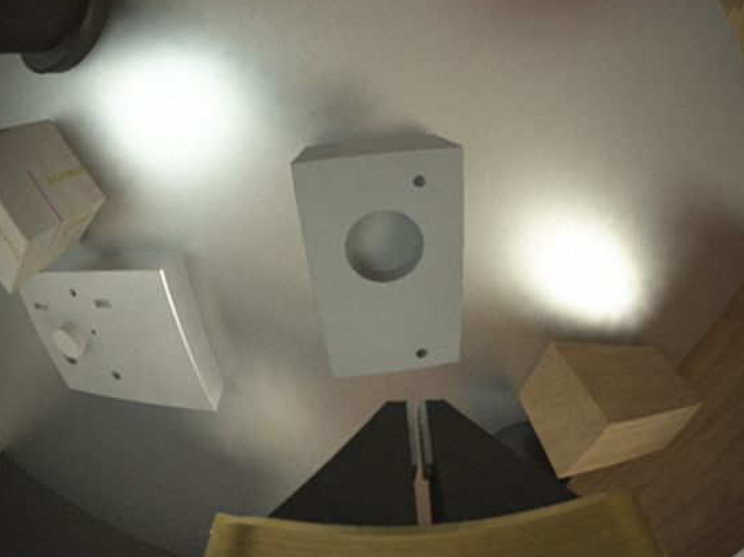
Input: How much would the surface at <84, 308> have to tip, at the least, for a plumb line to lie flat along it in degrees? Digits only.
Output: 90
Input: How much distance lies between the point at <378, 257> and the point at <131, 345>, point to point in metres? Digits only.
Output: 0.200
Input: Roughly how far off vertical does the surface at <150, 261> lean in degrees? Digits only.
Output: 0
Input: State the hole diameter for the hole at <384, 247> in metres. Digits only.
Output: 0.038
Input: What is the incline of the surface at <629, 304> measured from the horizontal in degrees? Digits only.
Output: 0
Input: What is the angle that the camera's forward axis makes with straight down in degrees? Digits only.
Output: 29
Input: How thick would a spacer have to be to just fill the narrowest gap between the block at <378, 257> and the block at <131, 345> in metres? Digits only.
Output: 0.100
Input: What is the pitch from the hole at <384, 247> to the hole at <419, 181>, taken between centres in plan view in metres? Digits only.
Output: 0.035
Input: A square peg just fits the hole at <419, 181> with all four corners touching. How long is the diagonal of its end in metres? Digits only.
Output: 0.006
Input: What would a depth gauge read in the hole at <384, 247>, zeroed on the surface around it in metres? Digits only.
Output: 0.012
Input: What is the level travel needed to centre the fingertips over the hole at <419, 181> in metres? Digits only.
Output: 0.052
